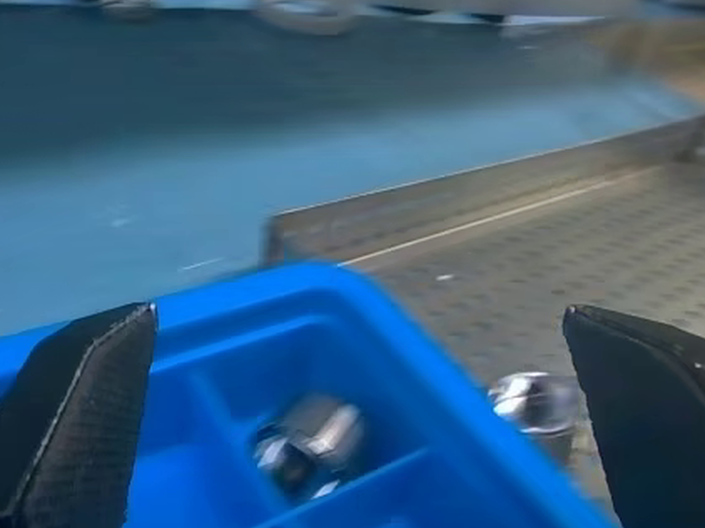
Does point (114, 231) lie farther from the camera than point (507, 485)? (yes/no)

yes

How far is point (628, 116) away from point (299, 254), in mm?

396 millimetres

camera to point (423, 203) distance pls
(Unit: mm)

351 millimetres

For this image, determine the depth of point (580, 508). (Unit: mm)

164 millimetres

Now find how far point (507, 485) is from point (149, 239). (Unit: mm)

194 millimetres

